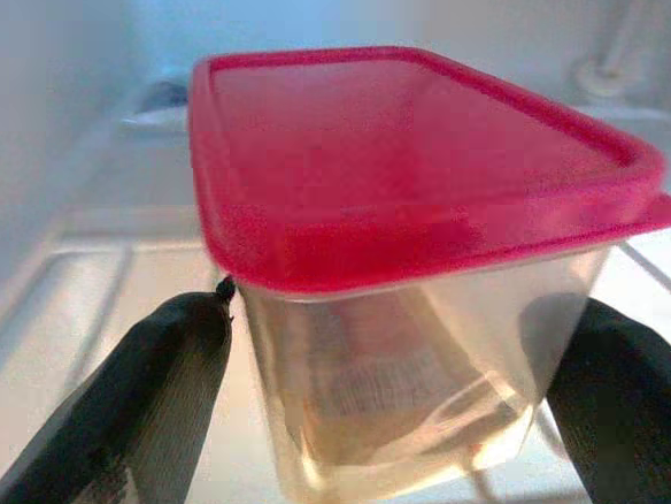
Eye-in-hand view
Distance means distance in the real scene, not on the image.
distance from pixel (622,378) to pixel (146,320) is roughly 77 mm
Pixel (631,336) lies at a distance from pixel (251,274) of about 59 mm.
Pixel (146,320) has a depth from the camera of 78 mm.
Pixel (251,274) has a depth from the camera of 67 mm.
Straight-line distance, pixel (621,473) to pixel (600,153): 54 mm.
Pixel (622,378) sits 70 mm from the camera.
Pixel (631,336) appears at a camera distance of 72 mm.
